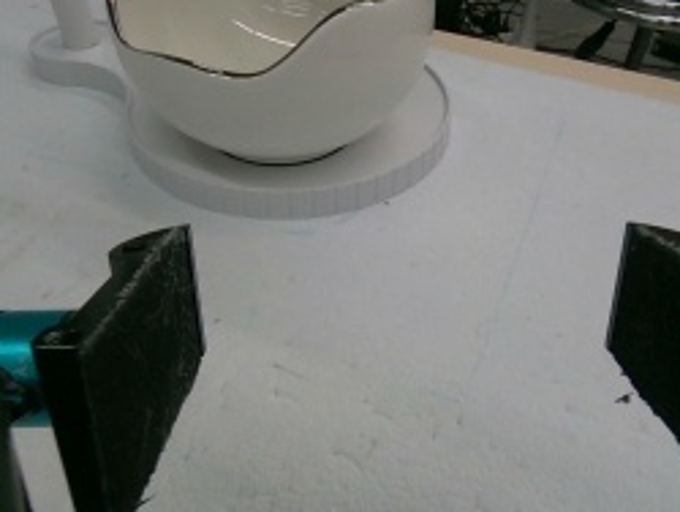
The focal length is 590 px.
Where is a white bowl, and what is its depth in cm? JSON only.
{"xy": [265, 88], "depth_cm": 21.1}
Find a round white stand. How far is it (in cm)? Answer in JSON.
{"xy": [352, 178], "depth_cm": 26.2}
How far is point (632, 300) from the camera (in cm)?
10.5
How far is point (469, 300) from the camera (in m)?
0.23
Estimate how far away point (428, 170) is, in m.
0.29
